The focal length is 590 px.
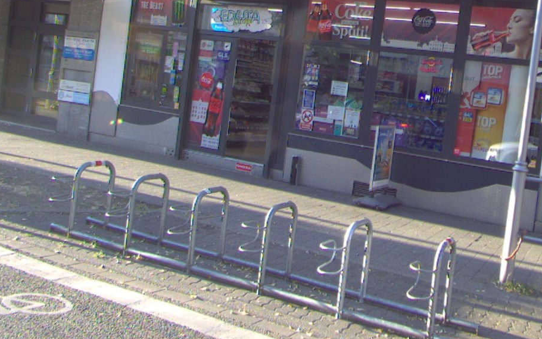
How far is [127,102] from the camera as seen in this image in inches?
467

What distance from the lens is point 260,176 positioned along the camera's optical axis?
10.3 meters

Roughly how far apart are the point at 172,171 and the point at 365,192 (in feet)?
10.3

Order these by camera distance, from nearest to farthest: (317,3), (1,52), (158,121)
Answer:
(317,3)
(158,121)
(1,52)

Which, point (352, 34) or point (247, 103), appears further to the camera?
point (247, 103)

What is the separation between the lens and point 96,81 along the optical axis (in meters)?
12.2

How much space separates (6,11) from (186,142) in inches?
263

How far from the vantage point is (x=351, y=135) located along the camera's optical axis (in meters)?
9.32

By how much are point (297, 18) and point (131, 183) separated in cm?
366

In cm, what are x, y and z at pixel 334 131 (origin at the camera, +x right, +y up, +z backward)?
(104, 59, -952)

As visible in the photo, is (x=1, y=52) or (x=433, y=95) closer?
(x=433, y=95)

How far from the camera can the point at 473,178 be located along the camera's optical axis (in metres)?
8.27

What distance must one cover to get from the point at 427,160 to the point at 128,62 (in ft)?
20.4

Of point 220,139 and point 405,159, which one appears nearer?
point 405,159

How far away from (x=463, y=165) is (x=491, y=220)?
85 centimetres

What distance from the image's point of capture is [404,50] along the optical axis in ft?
28.6

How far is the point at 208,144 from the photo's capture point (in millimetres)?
10893

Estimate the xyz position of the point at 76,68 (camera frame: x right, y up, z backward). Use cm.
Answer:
(-379, 196, -1239)

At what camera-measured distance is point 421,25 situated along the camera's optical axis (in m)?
8.49

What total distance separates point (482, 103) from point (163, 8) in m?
6.29

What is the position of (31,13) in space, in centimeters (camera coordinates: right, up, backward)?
(-578, 372, -1536)

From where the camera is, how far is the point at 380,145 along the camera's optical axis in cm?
849

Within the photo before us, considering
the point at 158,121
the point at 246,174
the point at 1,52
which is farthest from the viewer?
the point at 1,52
